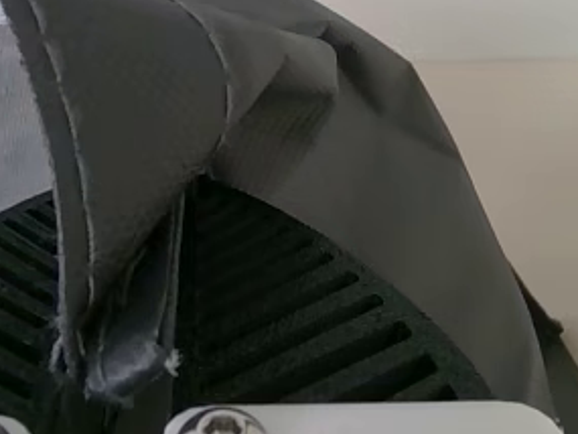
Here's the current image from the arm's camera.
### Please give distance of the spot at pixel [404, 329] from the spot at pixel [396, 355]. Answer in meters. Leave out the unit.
0.005

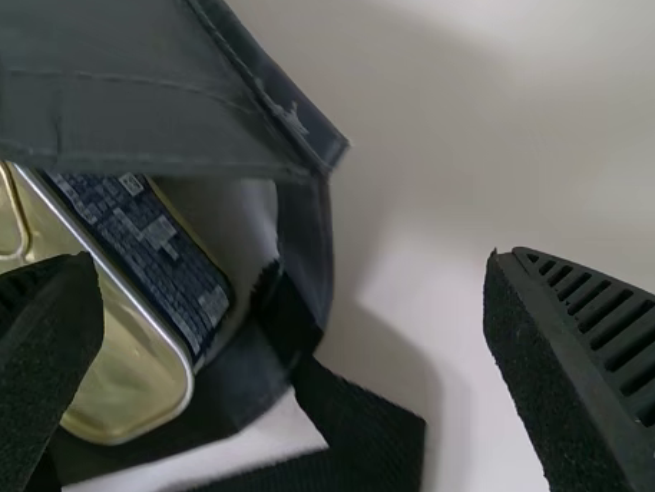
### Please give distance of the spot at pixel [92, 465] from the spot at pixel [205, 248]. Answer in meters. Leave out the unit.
0.077

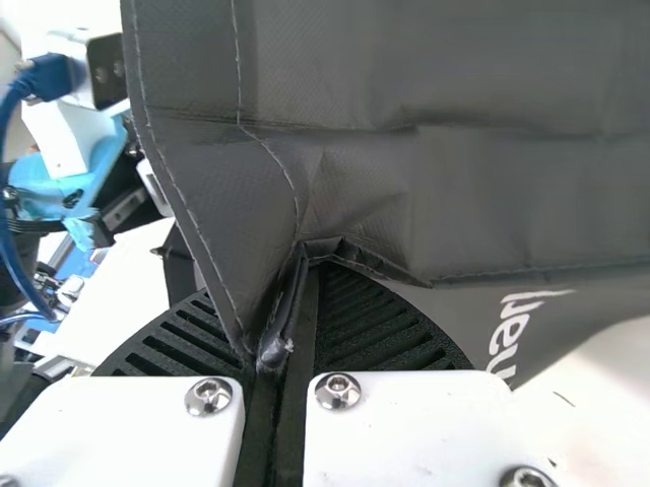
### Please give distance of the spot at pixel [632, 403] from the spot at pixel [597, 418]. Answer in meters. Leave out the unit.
0.031

